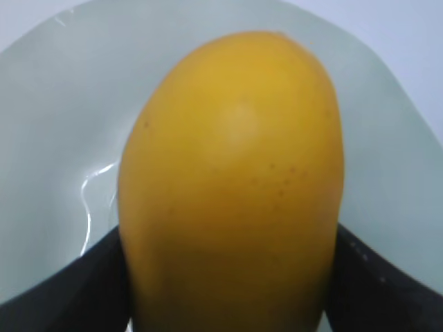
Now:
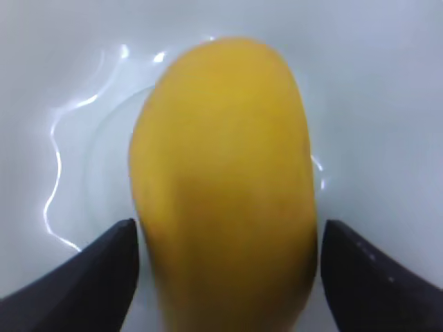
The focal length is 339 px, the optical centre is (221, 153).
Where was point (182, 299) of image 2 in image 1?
out of view
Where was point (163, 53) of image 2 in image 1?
hidden
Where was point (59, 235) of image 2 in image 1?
hidden
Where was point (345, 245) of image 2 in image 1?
on the gripper
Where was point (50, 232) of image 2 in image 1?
hidden
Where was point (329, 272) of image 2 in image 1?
on the gripper
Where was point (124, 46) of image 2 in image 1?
hidden
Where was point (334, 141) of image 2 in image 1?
hidden
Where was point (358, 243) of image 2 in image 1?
on the gripper
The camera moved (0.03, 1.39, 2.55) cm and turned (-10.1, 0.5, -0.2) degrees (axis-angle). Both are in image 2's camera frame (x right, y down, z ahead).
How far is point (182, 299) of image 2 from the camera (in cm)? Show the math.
Same point in image 1: out of view, so can't triangulate
Depth by eye ≈ 9.9 cm
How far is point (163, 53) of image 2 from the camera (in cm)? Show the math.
Same point in image 1: hidden, so can't triangulate
Depth by eye ≈ 14.8 cm
